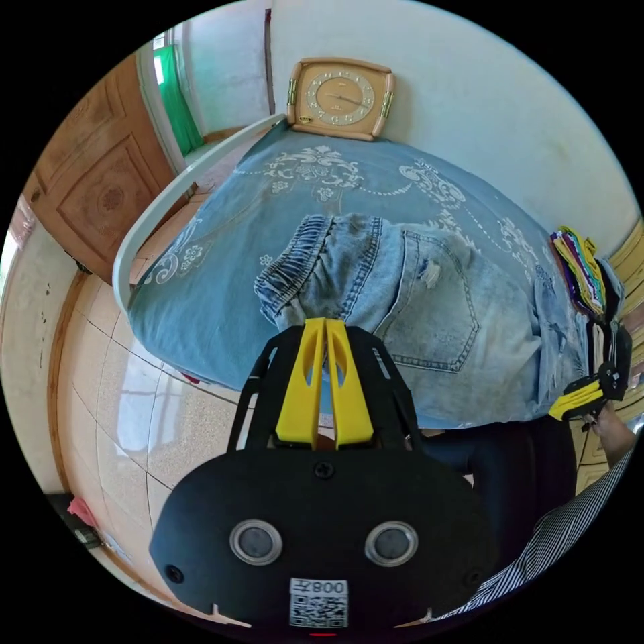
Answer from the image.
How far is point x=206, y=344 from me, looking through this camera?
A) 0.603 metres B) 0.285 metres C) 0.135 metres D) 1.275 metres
B

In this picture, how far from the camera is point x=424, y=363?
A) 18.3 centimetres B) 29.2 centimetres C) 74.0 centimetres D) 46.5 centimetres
B

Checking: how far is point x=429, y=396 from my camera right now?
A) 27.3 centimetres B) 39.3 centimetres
A

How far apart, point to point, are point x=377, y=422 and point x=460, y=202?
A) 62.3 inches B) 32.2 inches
B

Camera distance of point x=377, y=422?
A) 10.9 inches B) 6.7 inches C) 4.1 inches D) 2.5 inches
D

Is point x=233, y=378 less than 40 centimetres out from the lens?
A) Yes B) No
A

